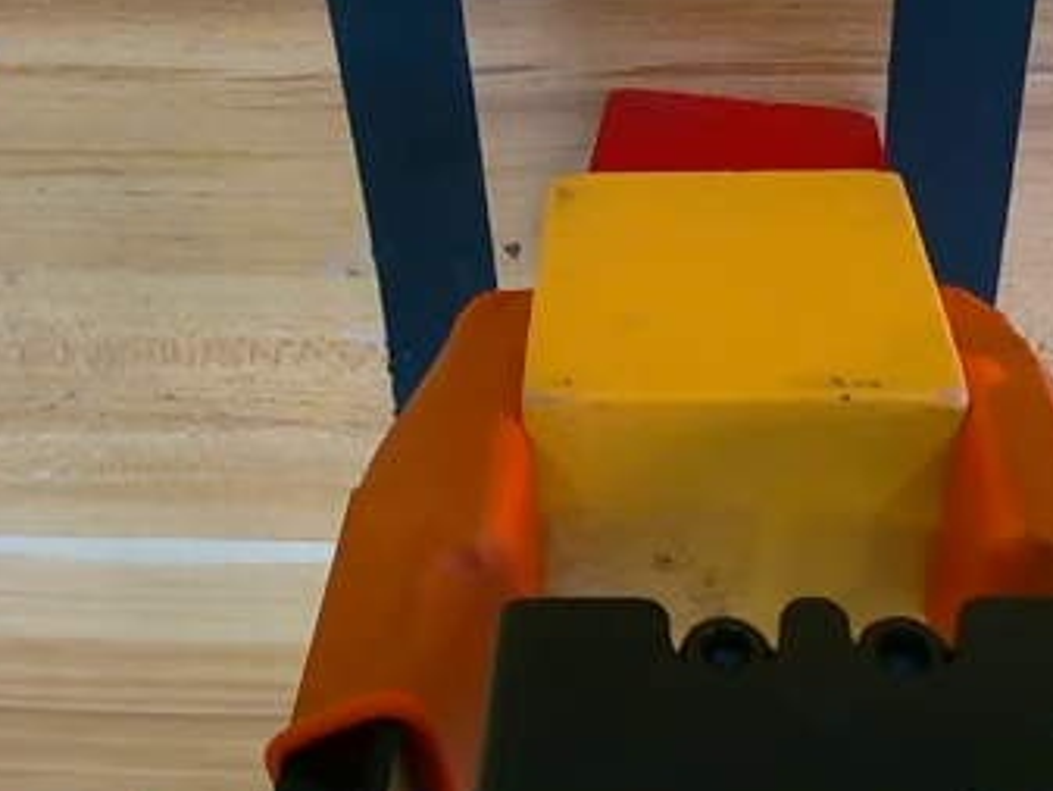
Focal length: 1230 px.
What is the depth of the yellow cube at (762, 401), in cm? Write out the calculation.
Physical size ≈ 4.2 cm
Edges: (526, 401), (963, 401)
Size in the image = 963 − 526 = 437 px
Depth = focal length × physical size / size in the image = 1230 × 4.2 / 437 = 11.8 cm
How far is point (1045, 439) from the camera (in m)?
0.113
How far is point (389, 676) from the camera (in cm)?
9.1
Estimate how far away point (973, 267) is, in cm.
19.6
